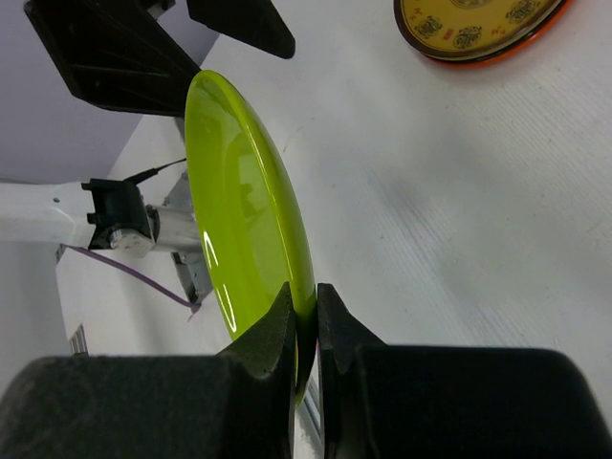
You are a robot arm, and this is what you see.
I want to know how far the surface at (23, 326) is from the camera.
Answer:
Roughly 87.8cm
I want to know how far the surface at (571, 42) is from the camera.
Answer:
Roughly 28.9cm
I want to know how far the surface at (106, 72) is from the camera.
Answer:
Roughly 18.4cm
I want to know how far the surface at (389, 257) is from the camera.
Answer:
Roughly 37.5cm
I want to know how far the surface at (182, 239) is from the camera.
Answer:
Roughly 52.8cm
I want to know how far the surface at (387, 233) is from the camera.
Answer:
Roughly 37.8cm
